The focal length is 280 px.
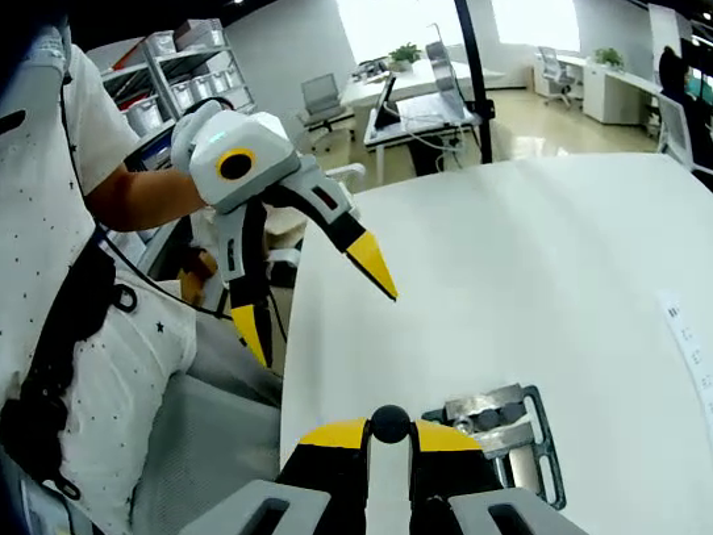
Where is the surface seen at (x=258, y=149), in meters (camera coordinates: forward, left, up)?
(0.169, 0.067, 0.080)

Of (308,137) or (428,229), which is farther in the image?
(308,137)

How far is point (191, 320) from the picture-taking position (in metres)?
0.309

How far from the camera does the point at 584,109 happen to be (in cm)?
213.7

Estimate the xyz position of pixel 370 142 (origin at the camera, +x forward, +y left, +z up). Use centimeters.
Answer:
(61.0, -2.8, 29.4)

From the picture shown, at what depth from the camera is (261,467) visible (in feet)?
0.938

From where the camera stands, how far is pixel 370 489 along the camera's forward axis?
23.2 centimetres

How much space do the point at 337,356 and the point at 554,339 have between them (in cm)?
28.8

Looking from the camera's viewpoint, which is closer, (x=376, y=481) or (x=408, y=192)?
(x=376, y=481)

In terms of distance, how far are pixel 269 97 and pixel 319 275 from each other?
4.160 meters

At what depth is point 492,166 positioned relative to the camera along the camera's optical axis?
57.0 cm

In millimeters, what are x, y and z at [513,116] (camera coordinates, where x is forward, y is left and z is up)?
(2462, -1718, 1766)

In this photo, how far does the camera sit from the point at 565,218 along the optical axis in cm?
39.5

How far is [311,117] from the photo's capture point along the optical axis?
3028 mm

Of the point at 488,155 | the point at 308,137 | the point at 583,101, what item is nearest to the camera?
the point at 488,155

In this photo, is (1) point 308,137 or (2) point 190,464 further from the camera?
(1) point 308,137

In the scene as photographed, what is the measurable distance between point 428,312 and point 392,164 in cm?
213.9

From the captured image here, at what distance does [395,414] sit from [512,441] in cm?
17.3

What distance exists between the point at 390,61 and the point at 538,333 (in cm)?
301.9

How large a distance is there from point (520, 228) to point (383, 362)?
0.320 m

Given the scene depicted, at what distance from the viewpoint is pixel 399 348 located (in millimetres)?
345

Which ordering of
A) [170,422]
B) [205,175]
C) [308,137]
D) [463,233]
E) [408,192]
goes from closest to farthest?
[205,175], [170,422], [463,233], [408,192], [308,137]

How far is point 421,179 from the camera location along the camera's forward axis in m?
0.610
